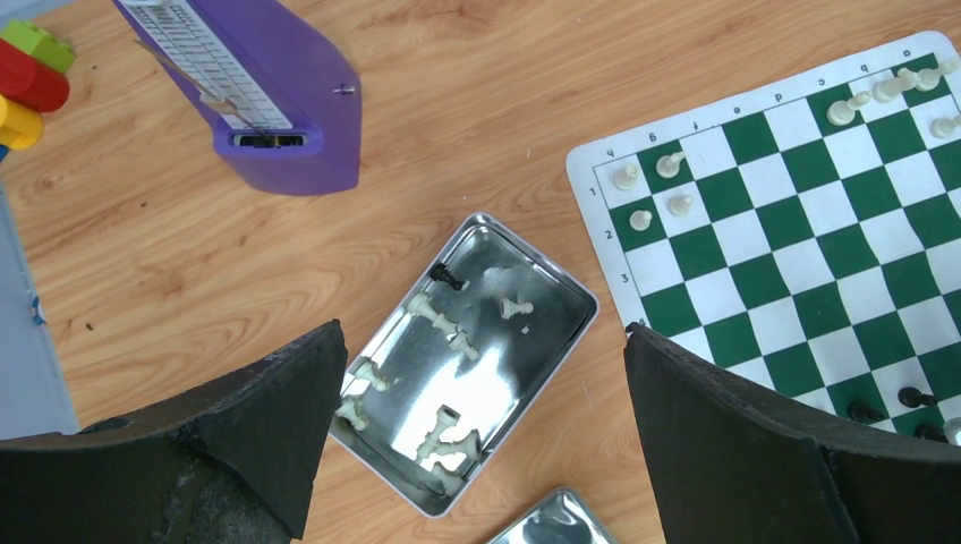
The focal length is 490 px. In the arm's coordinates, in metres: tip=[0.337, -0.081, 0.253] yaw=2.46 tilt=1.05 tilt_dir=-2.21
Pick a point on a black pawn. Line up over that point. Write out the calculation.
Black pawn: at (912, 397)
Where the gripper would land: (506, 345)
Error right in the image ≈ 0.305 m
Error up in the image ≈ -0.037 m
Image right, in the arm's axes = (cos(yaw), sin(yaw)) = (cos(2.46), sin(2.46)) = (-0.777, 0.630)
Image up, in the arm's axes = (-sin(yaw), cos(yaw)) = (-0.630, -0.777)
Move = error right × image right + error up × image up = 0.305 × (-0.777, 0.630) + (-0.037) × (-0.630, -0.777) = (-0.214, 0.221) m
Target = tip + move = (0.337, -0.081) + (-0.214, 0.221) = (0.123, 0.140) m
Distance to move = √((-0.214)² + 0.221²) = 0.308 m
Lined up already (within 0.02 m)? 0.308 ≥ 0.02, so no
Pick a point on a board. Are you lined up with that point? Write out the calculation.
Board: at (796, 280)
Where the gripper would land: (506, 345)
Error right in the image ≈ 0.228 m
Error up in the image ≈ 0.051 m
Image right, in the arm's axes = (cos(yaw), sin(yaw)) = (cos(2.46), sin(2.46)) = (-0.777, 0.630)
Image up, in the arm's axes = (-sin(yaw), cos(yaw)) = (-0.630, -0.777)
Move = error right × image right + error up × image up = 0.228 × (-0.777, 0.630) + 0.051 × (-0.630, -0.777) = (-0.209, 0.104) m
Target = tip + move = (0.337, -0.081) + (-0.209, 0.104) = (0.128, 0.023) m
Distance to move = √((-0.209)² + 0.104²) = 0.233 m
Lined up (within 0.02 m)? 0.233 ≥ 0.02, so no
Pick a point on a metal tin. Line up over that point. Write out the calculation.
Metal tin: at (488, 388)
Where the gripper would land: (506, 345)
Error right in the image ≈ -0.014 m
Error up in the image ≈ -0.033 m
Image right, in the arm's axes = (cos(yaw), sin(yaw)) = (cos(2.46), sin(2.46)) = (-0.777, 0.630)
Image up, in the arm's axes = (-sin(yaw), cos(yaw)) = (-0.630, -0.777)
Move = error right × image right + error up × image up = -0.014 × (-0.777, 0.630) + (-0.033) × (-0.630, -0.777) = (0.032, 0.017) m
Target = tip + move = (0.337, -0.081) + (0.032, 0.017) = (0.369, -0.064) m
Distance to move = √(0.032² + 0.017²) = 0.036 m
Lined up already (within 0.02 m)? 0.036 ≥ 0.02, so no
